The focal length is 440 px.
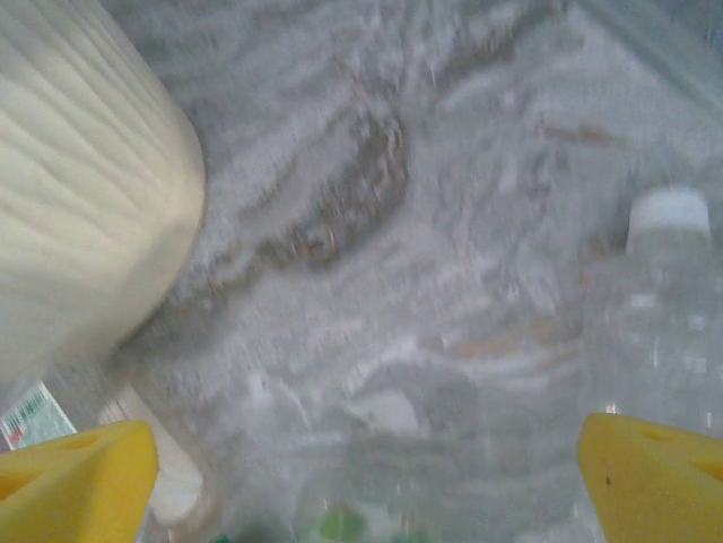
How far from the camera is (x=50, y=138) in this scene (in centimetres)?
16.3

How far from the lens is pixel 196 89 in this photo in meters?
0.307

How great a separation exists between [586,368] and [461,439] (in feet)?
0.226

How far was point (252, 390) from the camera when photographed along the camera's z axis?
0.776 ft

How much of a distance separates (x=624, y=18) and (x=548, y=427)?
24.7cm

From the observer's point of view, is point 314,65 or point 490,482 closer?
point 490,482

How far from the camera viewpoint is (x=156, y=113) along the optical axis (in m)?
0.228

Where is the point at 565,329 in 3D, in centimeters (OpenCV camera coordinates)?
(10.0, 2.8, 21.6)

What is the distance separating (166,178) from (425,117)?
15.2cm

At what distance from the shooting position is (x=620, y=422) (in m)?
0.084

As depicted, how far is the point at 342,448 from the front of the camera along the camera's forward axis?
0.219m

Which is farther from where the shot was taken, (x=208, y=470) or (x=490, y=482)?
(x=208, y=470)

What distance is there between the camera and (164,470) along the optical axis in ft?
0.764

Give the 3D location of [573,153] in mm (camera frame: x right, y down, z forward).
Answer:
(116, -65, 242)

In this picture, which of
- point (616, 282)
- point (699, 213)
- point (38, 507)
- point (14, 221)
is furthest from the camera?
point (616, 282)

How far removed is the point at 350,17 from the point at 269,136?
10.2 cm

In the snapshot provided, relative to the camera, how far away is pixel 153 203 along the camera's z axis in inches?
8.83
